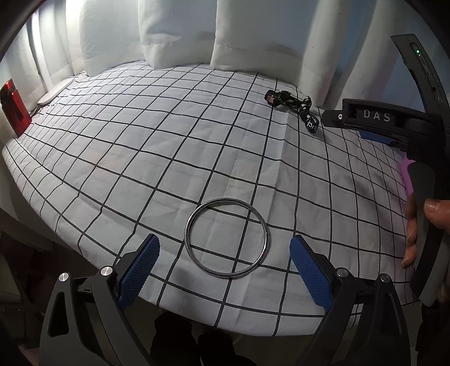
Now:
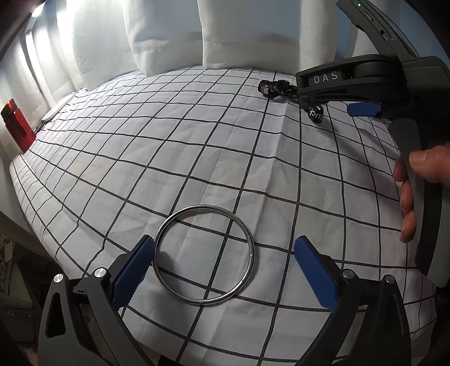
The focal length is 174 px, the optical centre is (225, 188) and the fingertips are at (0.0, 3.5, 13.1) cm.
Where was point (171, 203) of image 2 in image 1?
[199, 192]
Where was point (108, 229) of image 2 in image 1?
[139, 214]
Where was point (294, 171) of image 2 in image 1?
[294, 172]
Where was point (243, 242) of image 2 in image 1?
[260, 224]
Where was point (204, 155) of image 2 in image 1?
[224, 153]
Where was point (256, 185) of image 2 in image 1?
[267, 181]
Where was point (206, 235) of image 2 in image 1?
[231, 218]
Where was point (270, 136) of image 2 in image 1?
[276, 142]
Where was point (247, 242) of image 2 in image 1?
[263, 224]
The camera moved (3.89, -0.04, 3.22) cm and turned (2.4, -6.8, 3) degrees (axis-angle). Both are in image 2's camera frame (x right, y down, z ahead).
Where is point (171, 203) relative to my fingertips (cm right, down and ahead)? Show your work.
Match in image 1: (199, 192)
Lens distortion: small
Without the rotation = (199, 192) rotated by (-2.4, 6.8, -3) degrees = (220, 200)
Disparity in x = 220 - 171 = 49 px
Pixels from centre = 220 - 225 = -5 px
Depth = (focal length · move right - pixels from centre · move ahead) / disparity = (174 · 3.89 - (-5) · 3.22) / 49 = (676.86 - (-16.1)) / 49 = 692.96 / 49 = 14.1 cm
Right of the camera ≈ -4.6 cm
Down from the camera ≈ 1.3 cm
Offset = (right, down, depth) - fingertips = (-4.6, 1.3, 14.1) - (0.0, 3.5, 13.1) = (-4.6, -2.2, 1.0) cm
If I closed now, would that point be between the fingertips? no
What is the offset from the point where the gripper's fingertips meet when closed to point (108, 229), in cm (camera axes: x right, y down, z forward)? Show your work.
Match in image 1: (139, 214)
Lens distortion: too large to triangulate
Depth ≈ 12.0 cm
Right of the camera ≈ -9.9 cm
Down from the camera ≈ 3.5 cm
Offset = (right, down, depth) - fingertips = (-9.9, 3.5, 12.0) - (0.0, 3.5, 13.1) = (-9.9, 0.0, -1.1) cm
If I closed now, would that point be between the fingertips? no
